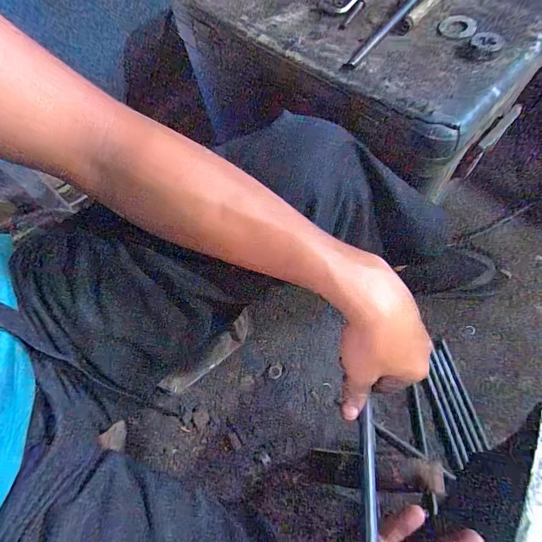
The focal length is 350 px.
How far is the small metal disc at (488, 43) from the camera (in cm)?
41.3
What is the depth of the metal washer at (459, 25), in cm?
43.5
